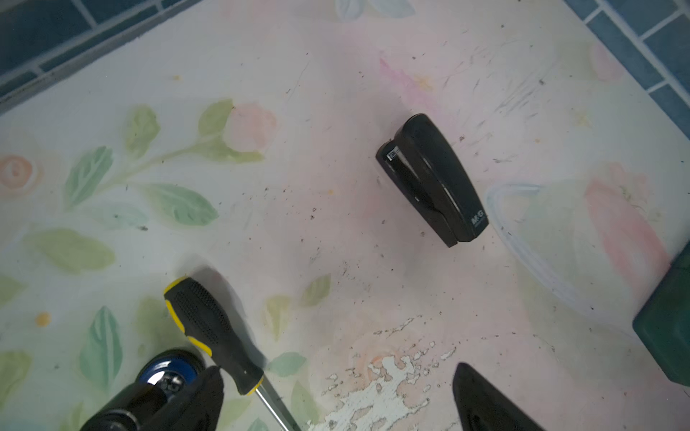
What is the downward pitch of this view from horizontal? 71 degrees
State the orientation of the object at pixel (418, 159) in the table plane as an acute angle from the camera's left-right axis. 49 degrees
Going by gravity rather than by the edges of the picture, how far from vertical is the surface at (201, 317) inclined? 73 degrees
